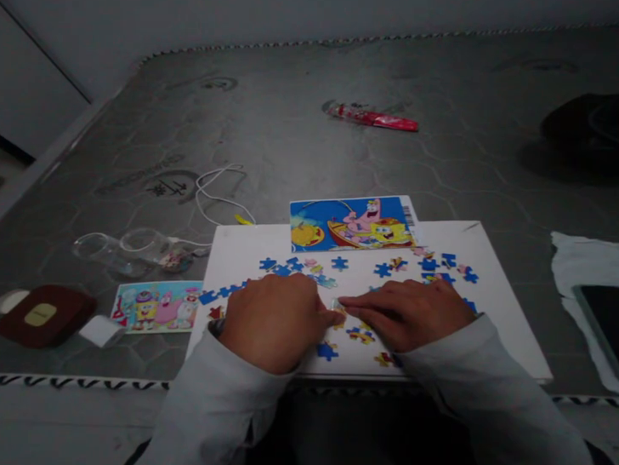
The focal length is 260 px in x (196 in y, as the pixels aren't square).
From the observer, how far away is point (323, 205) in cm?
36.5

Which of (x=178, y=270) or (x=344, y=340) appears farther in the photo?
(x=178, y=270)

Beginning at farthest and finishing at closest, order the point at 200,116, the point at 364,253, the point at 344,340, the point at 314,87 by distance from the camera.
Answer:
the point at 314,87
the point at 200,116
the point at 364,253
the point at 344,340

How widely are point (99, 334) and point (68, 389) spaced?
0.328ft

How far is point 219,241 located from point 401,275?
0.23 meters

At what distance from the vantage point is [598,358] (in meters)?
0.37

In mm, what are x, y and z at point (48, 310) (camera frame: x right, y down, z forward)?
(-411, 163, 384)

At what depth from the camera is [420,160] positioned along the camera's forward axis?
61.6 cm

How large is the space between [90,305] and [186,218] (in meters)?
0.25

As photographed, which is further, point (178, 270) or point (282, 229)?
point (178, 270)

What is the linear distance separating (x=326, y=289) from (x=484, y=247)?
199mm

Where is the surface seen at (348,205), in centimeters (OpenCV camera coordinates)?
(5.2, -4.7, 36.3)

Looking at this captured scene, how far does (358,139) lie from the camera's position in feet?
2.20

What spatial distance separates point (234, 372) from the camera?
0.15 meters

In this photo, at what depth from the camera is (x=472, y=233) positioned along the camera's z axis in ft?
1.10

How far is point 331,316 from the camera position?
10.05 inches

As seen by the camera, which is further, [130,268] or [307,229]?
[130,268]

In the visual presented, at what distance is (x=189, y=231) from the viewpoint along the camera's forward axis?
0.51m

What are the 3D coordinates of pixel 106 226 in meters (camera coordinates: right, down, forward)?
(-0.421, -0.017, 0.519)

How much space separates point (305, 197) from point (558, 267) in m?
0.45

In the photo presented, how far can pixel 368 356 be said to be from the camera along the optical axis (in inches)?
10.16

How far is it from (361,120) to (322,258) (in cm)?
56.6

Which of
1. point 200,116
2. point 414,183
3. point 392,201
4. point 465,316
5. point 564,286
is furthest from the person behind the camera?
point 200,116
